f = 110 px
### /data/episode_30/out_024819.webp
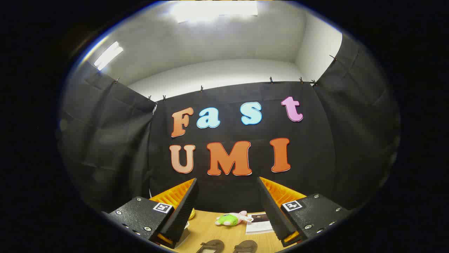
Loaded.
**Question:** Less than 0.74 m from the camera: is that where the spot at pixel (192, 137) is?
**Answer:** No.

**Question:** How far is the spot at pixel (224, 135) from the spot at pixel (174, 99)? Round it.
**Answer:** 0.92 m.

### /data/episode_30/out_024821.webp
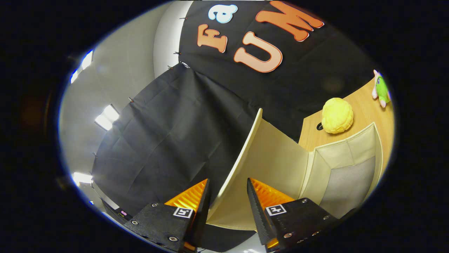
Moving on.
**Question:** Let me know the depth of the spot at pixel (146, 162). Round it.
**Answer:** 0.73 m.

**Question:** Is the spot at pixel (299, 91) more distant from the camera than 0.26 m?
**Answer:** Yes.

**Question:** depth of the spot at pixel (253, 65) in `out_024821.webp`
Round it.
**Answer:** 0.64 m.

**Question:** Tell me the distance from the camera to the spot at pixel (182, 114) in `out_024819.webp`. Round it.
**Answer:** 1.18 m.

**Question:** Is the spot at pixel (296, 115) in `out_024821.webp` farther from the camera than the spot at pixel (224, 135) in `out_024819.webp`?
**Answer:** No.

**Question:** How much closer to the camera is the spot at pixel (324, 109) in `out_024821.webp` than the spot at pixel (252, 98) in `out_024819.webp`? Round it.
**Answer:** 0.70 m.

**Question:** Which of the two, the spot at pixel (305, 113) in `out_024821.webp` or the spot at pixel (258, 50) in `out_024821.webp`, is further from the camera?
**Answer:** The spot at pixel (305, 113) in `out_024821.webp`.

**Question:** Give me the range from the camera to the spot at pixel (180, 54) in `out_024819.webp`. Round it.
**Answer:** 1.87 m.

